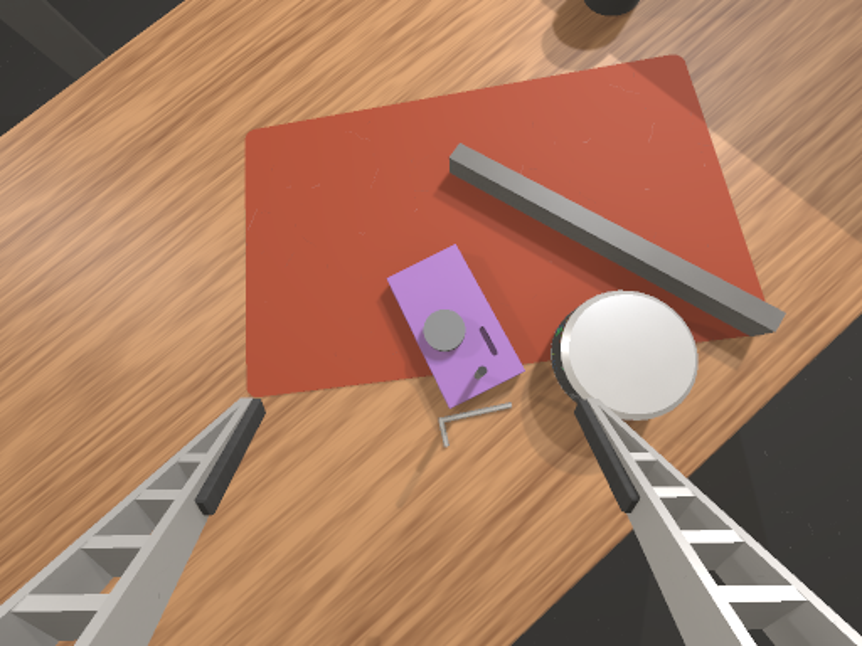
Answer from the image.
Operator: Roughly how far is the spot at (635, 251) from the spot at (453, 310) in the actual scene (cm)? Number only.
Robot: 14
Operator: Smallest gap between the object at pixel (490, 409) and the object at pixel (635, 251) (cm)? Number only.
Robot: 14
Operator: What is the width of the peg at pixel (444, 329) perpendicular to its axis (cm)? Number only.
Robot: 3
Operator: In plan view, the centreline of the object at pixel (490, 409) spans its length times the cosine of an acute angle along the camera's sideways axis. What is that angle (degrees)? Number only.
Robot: 12
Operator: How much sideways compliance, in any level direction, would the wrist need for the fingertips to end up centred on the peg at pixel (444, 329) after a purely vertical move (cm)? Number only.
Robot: 5
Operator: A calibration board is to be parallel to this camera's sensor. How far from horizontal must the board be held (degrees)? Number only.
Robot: 13
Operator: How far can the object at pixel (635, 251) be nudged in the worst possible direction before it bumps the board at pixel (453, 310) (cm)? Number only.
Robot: 6
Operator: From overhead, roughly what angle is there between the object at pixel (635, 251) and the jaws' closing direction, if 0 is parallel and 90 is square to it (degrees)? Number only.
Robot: 34
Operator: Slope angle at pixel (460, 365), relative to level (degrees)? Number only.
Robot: 0
